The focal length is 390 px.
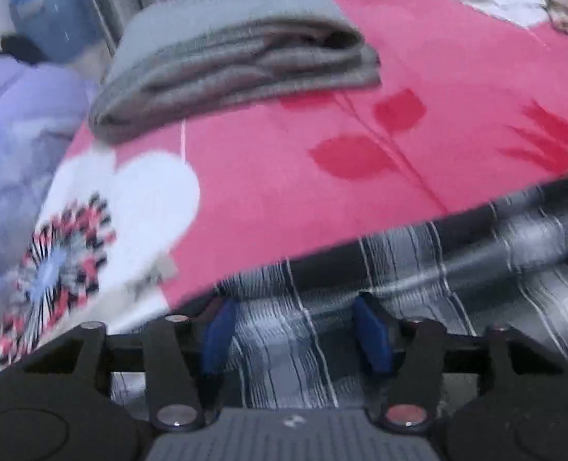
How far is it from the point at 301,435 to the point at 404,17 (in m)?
0.472

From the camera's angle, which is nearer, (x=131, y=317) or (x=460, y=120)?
(x=131, y=317)

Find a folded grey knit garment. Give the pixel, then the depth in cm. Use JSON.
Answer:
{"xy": [237, 48], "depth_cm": 27.1}

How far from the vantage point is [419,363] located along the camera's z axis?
7.8 centimetres

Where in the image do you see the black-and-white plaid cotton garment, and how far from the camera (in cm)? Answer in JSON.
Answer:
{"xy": [524, 272], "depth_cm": 13.8}

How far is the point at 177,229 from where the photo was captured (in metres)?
0.210

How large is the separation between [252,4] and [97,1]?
1.270 metres

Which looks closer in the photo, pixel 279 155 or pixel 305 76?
pixel 279 155

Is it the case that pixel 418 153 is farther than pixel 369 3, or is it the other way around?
pixel 369 3

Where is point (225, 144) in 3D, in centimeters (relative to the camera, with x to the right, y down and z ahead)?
(-4.0, -5.8, 25.8)

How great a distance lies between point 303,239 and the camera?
0.615ft

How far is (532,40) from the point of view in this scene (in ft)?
1.089

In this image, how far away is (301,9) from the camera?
27.5 centimetres

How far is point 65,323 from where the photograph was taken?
0.602ft

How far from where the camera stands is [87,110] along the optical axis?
0.597 meters

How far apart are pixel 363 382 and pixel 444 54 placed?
31.7 centimetres

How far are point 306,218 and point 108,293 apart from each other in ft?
0.368

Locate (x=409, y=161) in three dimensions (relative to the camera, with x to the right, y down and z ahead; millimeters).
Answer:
(73, -40, 215)

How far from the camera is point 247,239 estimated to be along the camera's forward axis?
0.194m
